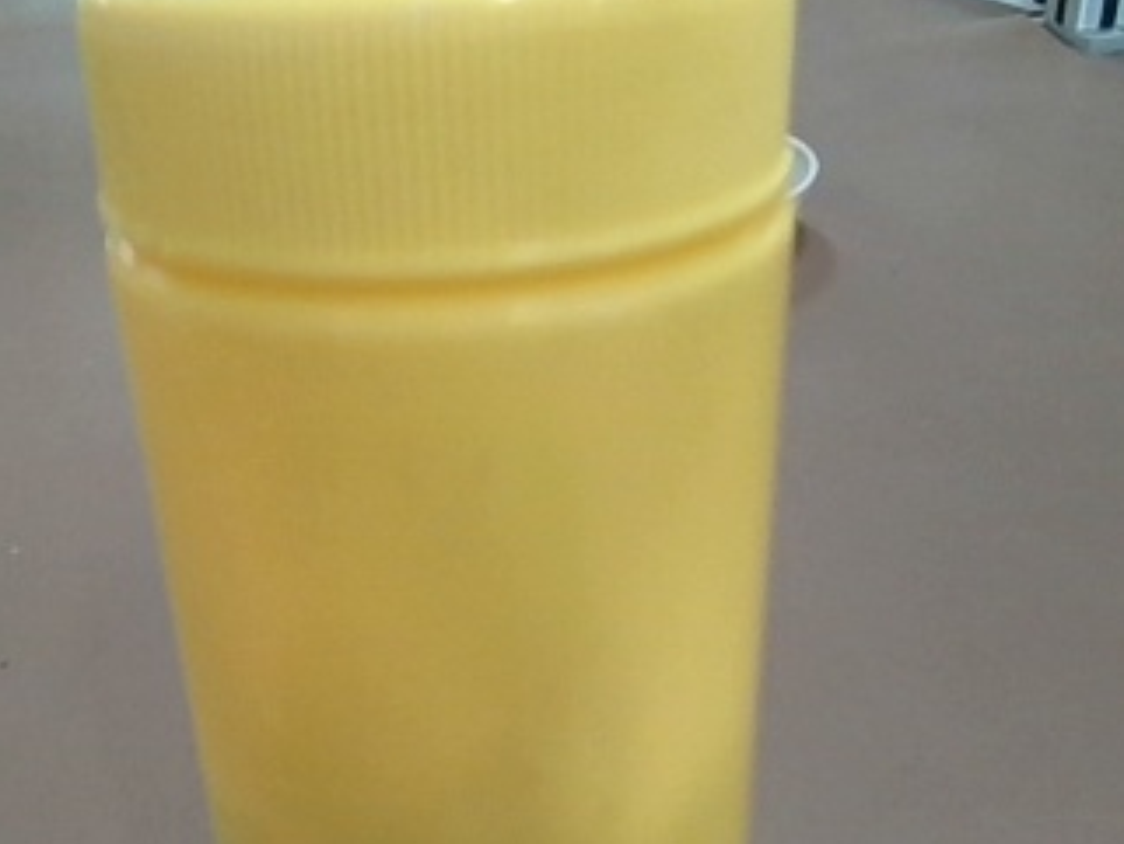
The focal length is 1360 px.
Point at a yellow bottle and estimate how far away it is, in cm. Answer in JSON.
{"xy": [439, 124], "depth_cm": 9.1}
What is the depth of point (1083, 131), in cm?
63.3
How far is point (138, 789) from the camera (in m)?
0.274
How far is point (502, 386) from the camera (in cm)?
9.9
